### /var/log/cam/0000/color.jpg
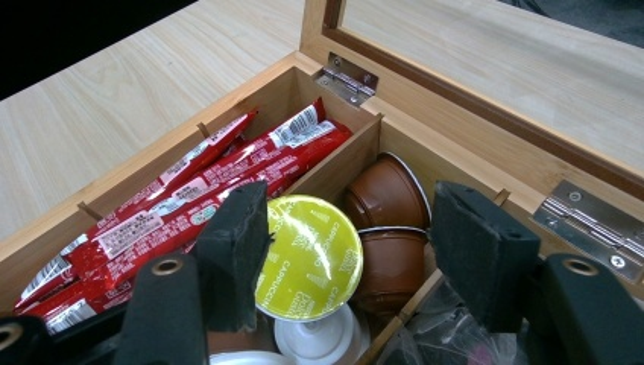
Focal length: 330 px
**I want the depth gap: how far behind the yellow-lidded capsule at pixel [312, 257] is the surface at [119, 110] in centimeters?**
Estimated 17.5 centimetres.

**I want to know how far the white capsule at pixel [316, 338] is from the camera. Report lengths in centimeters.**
About 14.3 centimetres from the camera.

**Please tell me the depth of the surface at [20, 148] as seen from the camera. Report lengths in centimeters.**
29.5 centimetres or so.

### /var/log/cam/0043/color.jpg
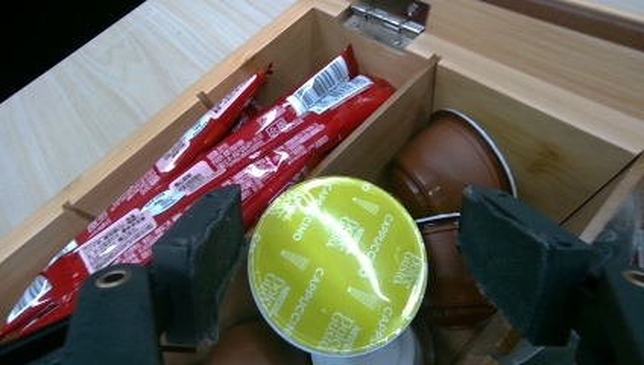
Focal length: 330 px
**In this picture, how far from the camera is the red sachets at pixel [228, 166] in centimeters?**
12.3 centimetres from the camera.

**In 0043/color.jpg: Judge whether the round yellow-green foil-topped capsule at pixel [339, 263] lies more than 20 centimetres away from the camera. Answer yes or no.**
no

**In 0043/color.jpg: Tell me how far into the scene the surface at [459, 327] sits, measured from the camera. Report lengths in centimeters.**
The surface at [459, 327] sits about 11.2 centimetres away.

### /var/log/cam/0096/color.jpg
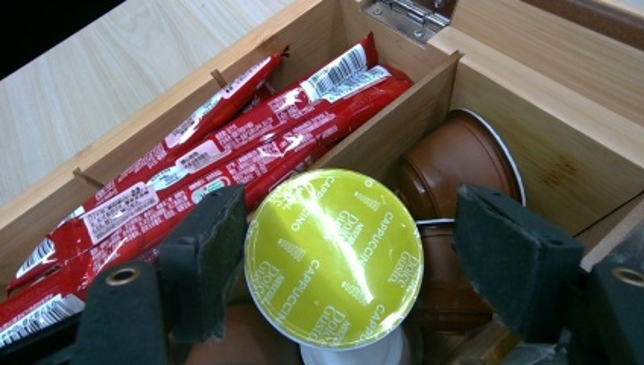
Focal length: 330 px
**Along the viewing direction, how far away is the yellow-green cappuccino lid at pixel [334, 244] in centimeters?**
9.7 centimetres, roughly.

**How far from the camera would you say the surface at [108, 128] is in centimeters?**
Maybe 25.5 centimetres.

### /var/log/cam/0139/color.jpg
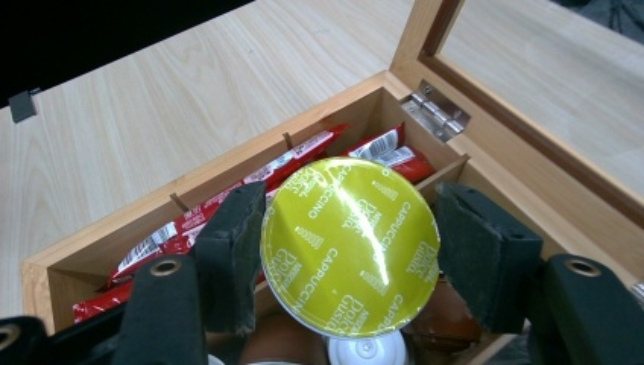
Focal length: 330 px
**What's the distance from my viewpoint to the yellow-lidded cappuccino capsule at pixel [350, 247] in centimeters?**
Approximately 8.2 centimetres.

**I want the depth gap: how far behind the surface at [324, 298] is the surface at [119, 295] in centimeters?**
7.1 centimetres, approximately.

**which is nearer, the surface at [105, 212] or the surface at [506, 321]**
Pretty sure it's the surface at [506, 321].

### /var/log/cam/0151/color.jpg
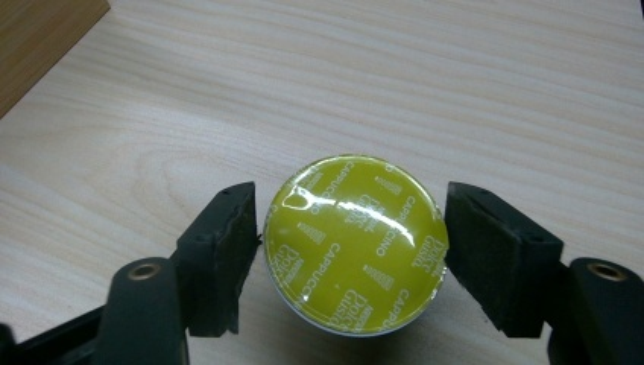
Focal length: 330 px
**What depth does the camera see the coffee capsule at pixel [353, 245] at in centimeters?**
Its depth is about 7.9 centimetres.

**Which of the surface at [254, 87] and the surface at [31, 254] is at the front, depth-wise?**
Pretty sure it's the surface at [31, 254].

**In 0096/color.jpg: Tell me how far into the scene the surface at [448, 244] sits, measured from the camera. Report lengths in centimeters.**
That's 10.5 centimetres.

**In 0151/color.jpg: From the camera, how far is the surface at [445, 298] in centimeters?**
About 12.0 centimetres.

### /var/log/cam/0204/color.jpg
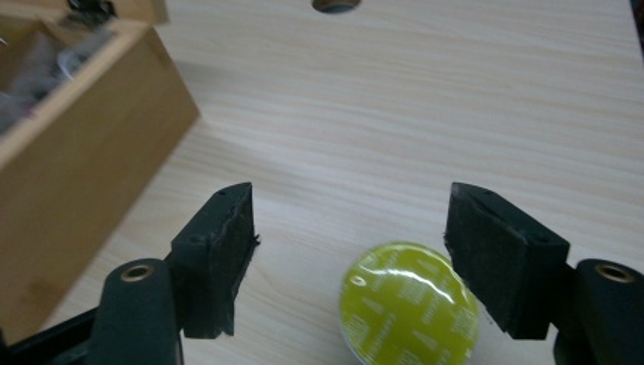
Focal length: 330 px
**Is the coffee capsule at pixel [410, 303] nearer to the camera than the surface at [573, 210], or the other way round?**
Should be the coffee capsule at pixel [410, 303].

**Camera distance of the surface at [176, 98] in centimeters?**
About 22.4 centimetres.

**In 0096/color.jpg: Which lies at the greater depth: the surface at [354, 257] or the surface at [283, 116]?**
The surface at [283, 116] sits farther back.

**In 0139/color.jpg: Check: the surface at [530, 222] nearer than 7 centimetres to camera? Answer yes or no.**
no

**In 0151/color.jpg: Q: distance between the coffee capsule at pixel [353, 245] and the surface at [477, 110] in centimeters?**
Around 11.9 centimetres, point to point.

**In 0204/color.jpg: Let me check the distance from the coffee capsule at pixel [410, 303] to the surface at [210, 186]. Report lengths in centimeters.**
Close to 14.4 centimetres.

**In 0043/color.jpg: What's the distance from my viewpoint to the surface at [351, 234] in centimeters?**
Approximately 10.0 centimetres.

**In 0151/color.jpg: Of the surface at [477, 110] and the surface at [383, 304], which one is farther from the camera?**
Probably the surface at [477, 110].

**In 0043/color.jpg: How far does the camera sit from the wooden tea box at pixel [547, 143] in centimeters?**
It's roughly 10.9 centimetres from the lens.

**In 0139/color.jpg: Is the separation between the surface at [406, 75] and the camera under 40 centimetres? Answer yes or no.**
yes

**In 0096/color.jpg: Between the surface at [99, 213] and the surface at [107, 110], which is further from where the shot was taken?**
The farther one is the surface at [107, 110].

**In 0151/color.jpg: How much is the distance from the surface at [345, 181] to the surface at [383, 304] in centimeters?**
I'd say 3.1 centimetres.

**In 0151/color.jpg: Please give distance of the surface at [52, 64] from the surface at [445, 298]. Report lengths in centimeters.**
Looks like 21.7 centimetres.

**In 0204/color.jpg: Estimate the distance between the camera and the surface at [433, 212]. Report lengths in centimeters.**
Its depth is about 18.9 centimetres.

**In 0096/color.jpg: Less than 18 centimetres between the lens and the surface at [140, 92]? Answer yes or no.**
no

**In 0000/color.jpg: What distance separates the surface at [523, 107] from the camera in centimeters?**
Close to 26.5 centimetres.

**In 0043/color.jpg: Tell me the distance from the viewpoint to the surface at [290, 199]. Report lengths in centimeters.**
About 10.5 centimetres from the camera.

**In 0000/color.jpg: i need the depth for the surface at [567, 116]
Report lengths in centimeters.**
About 25.6 centimetres.

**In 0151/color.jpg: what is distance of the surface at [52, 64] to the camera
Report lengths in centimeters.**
I'd estimate 16.9 centimetres.

